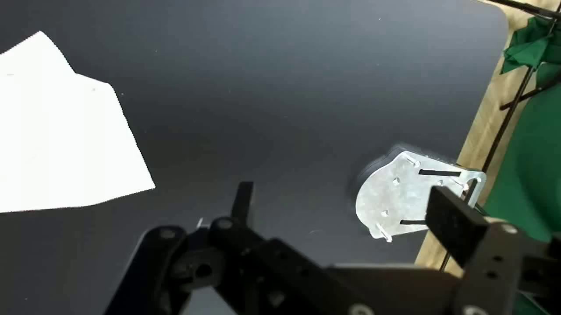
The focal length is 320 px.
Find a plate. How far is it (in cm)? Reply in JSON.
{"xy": [390, 192], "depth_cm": 60.2}
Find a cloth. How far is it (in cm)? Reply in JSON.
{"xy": [57, 140], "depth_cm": 43.7}
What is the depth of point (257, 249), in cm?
9.4
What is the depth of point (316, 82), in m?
0.500
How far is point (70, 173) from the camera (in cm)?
46.0
